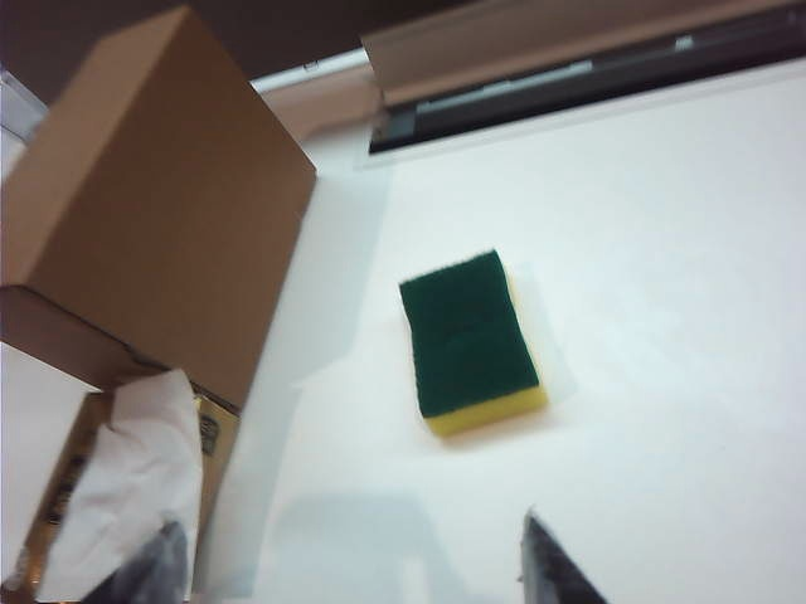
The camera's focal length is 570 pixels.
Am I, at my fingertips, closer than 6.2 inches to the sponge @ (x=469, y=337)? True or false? false
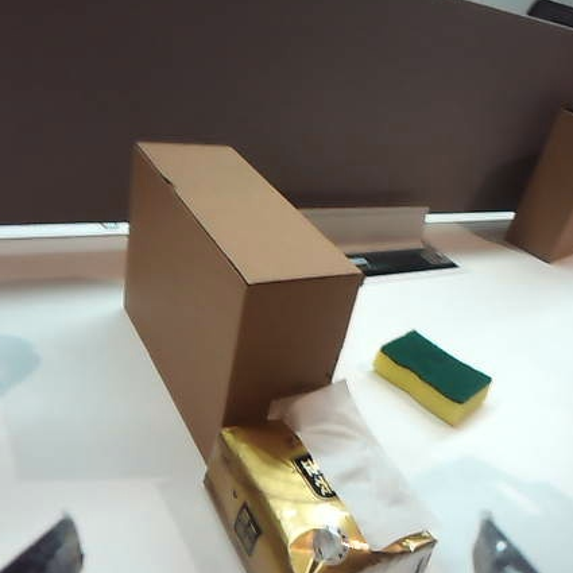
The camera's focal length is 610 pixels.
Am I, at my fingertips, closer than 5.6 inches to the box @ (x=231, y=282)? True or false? false
